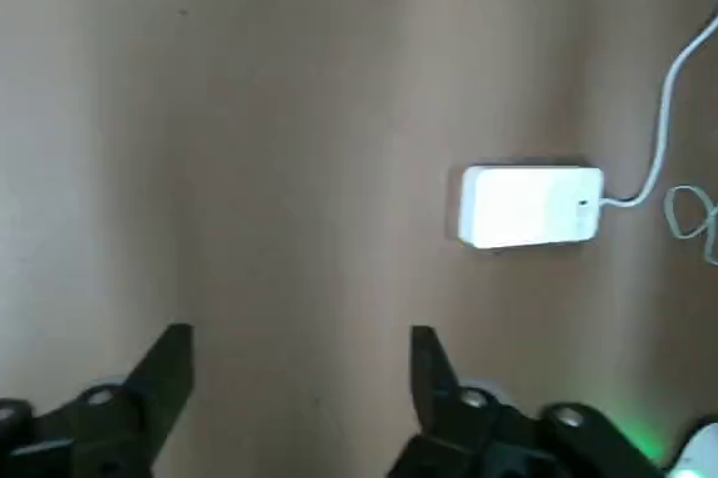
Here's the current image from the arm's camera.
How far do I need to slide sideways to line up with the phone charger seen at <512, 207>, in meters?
right: 0.201 meters

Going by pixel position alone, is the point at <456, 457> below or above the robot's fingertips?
below

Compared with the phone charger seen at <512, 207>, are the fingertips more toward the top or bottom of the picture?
bottom

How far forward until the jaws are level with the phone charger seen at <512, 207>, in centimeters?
37.6 centimeters

